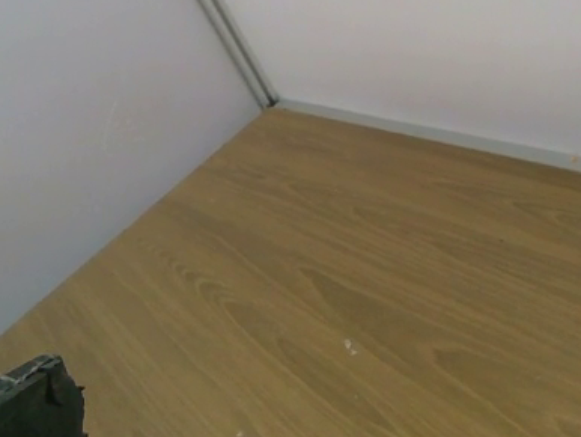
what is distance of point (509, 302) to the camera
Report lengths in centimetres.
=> About 46.6 cm.
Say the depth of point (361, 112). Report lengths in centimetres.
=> About 81.1 cm.
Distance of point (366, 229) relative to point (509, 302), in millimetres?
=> About 188 mm.
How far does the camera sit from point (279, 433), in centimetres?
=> About 48.7 cm.
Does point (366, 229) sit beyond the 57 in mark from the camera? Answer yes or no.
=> No.
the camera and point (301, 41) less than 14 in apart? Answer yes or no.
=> No.
